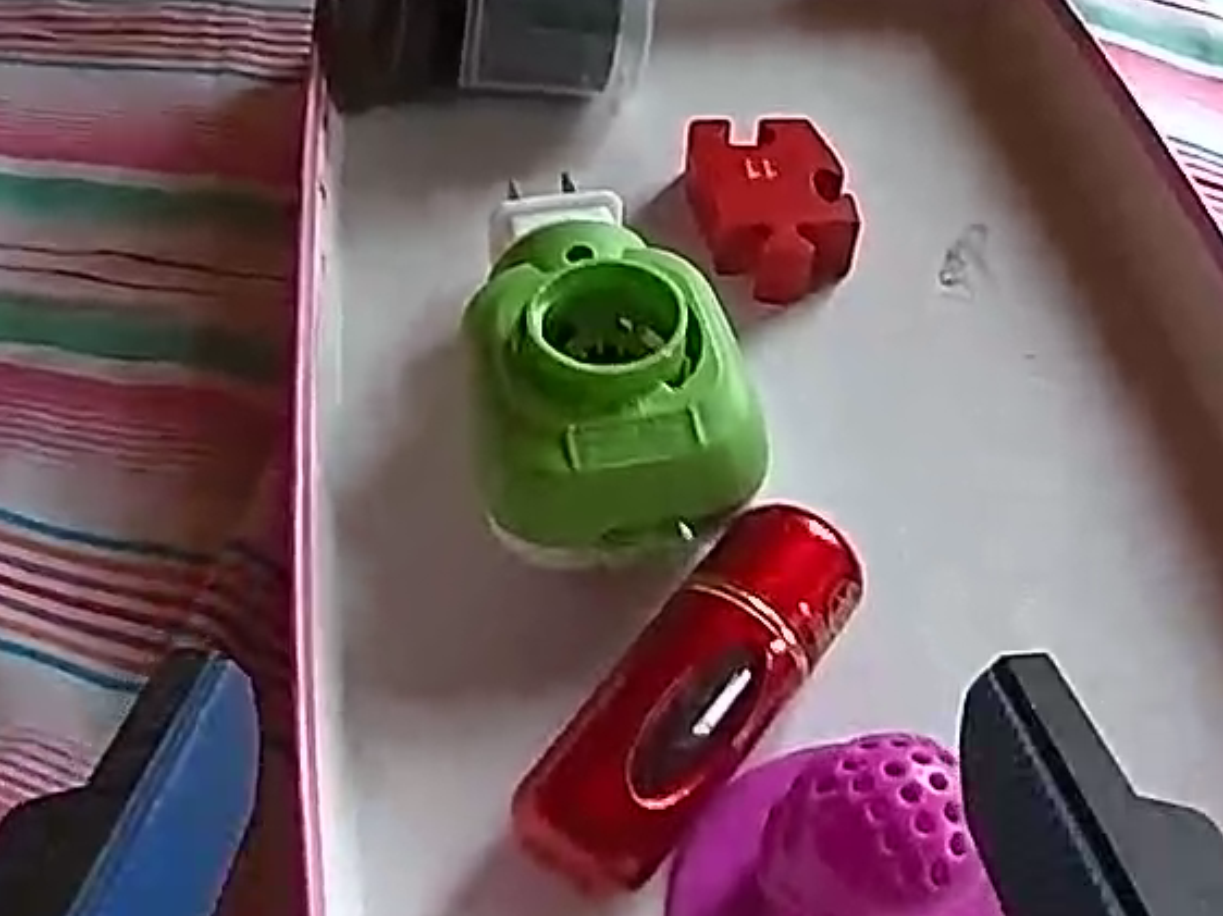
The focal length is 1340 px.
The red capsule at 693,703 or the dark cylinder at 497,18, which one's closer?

The red capsule.

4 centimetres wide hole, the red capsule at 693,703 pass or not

yes

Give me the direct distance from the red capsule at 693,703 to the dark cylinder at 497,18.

Approximately 17.3 centimetres.

